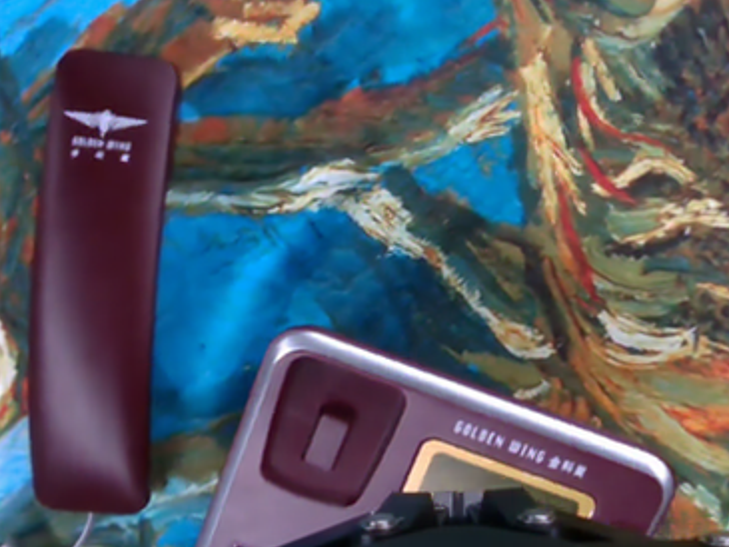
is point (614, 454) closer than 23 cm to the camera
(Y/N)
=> N.
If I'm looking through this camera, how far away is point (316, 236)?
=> 40.2 cm.
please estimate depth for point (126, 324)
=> 37.6 cm.
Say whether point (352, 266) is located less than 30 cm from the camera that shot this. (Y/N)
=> N.
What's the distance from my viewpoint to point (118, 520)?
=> 41.9 cm.
